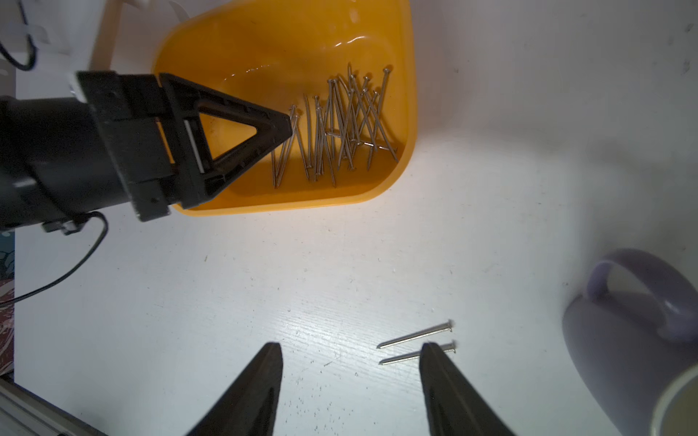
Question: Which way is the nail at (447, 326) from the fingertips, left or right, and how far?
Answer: Estimate: 0.088 metres right.

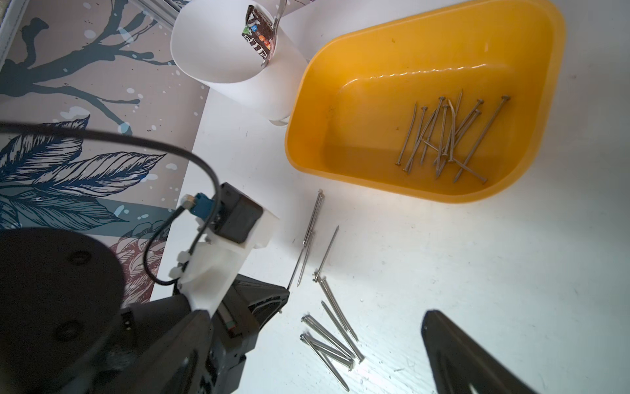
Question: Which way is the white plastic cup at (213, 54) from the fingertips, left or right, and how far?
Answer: Estimate: 0.151 metres left.

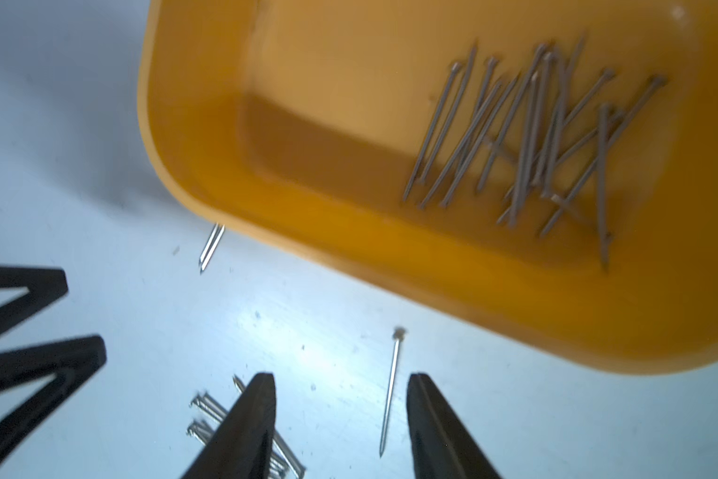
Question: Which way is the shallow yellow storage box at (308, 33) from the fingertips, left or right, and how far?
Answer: Estimate: 0.019 metres left.

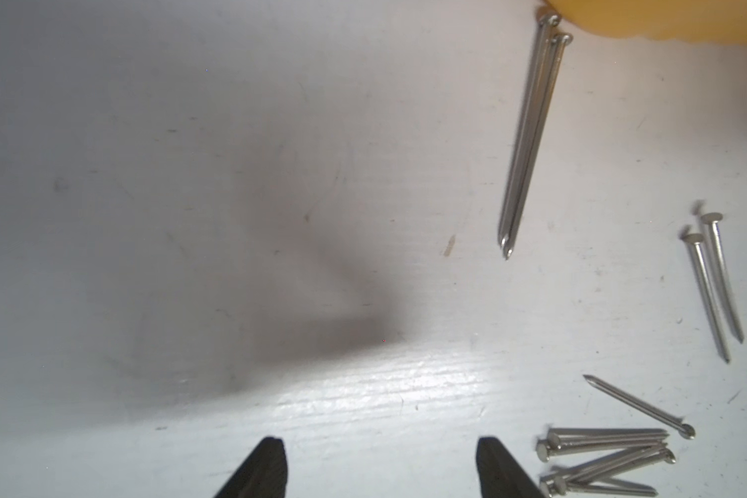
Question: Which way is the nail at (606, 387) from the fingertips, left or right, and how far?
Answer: Estimate: 0.100 metres right.

